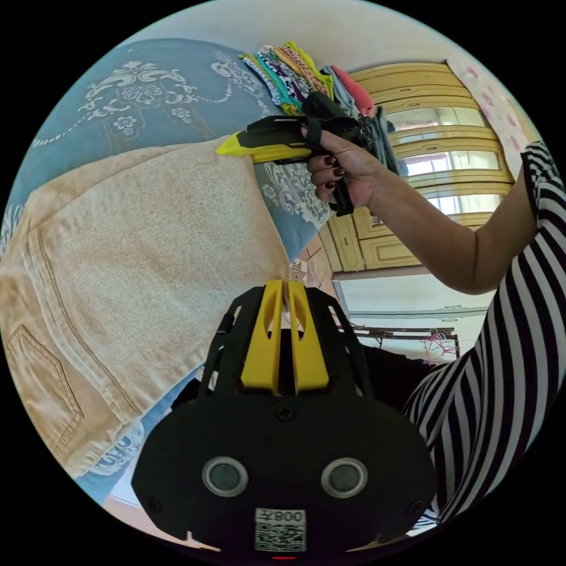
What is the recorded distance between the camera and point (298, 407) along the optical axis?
0.048 meters

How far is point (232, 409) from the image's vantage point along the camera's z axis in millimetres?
47

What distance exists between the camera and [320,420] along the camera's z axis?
4.4cm

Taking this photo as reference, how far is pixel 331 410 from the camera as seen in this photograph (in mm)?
47

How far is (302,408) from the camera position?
48mm

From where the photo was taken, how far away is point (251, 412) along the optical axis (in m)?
0.047

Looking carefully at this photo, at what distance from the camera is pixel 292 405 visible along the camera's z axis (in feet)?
0.161
